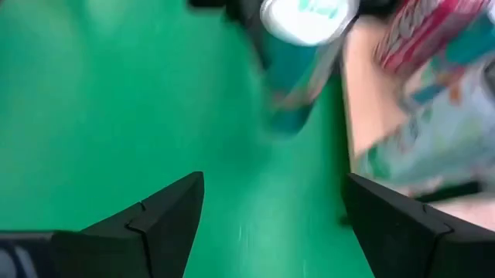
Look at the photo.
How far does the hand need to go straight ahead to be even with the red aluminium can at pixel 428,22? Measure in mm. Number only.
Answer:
227
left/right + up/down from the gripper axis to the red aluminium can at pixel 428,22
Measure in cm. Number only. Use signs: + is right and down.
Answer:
19.9, -8.4
